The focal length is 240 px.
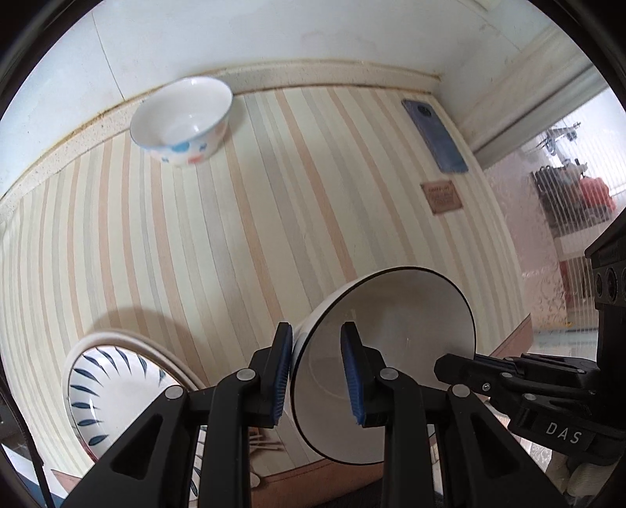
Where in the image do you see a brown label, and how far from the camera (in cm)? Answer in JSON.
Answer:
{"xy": [442, 197], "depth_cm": 30.0}

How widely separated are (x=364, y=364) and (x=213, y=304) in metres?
0.179

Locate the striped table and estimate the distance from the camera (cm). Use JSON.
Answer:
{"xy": [235, 235], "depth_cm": 23.2}

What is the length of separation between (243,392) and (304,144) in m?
0.275

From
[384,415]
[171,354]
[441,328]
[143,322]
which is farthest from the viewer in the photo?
[143,322]

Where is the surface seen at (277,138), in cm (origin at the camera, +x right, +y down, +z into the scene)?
(-4.5, -15.3, 26.2)

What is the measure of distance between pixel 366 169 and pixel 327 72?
17.4cm

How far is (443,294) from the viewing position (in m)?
0.126

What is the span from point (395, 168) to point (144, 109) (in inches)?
12.85

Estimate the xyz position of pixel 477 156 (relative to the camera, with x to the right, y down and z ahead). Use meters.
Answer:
(0.362, -0.240, 0.404)

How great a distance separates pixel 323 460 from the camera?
7.98 inches

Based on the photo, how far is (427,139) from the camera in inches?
12.39

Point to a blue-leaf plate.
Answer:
(110, 383)

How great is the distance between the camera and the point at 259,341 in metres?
0.219

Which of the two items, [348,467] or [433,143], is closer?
[348,467]

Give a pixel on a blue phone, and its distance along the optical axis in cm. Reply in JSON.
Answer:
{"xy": [434, 135], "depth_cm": 32.1}

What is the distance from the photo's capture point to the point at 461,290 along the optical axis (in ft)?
0.917

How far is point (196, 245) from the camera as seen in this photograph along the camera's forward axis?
221 mm

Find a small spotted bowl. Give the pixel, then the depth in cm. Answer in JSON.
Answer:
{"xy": [182, 121], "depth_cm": 23.8}

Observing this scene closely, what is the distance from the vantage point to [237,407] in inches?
2.27

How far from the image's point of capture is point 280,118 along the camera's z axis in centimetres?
26.8

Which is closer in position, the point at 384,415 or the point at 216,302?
the point at 384,415
